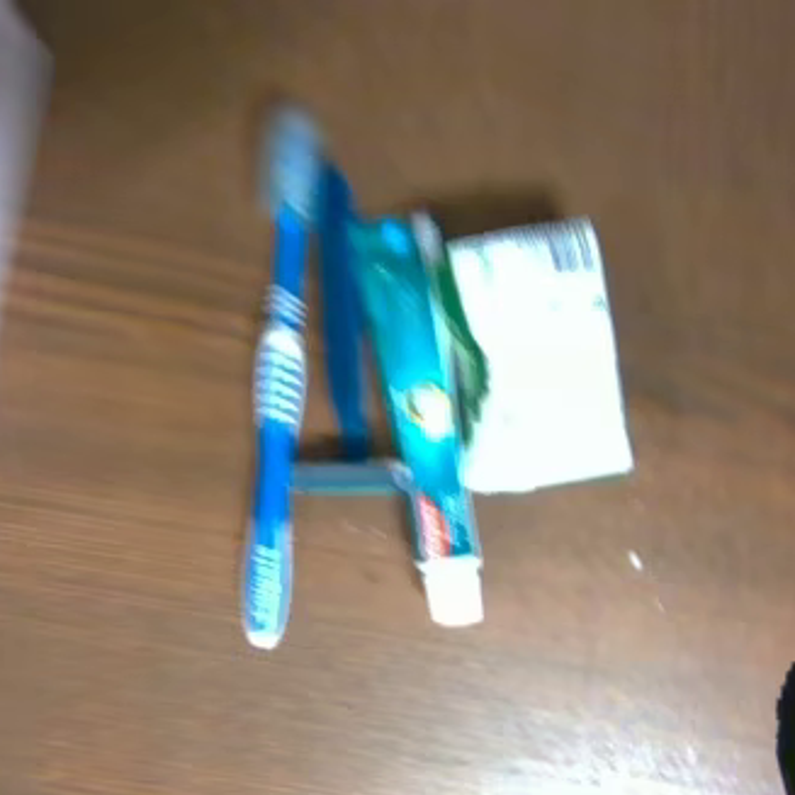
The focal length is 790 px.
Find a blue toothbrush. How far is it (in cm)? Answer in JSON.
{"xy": [290, 137], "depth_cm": 28.9}
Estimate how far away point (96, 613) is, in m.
0.29
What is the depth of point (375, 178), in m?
0.29
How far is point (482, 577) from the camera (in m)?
0.30
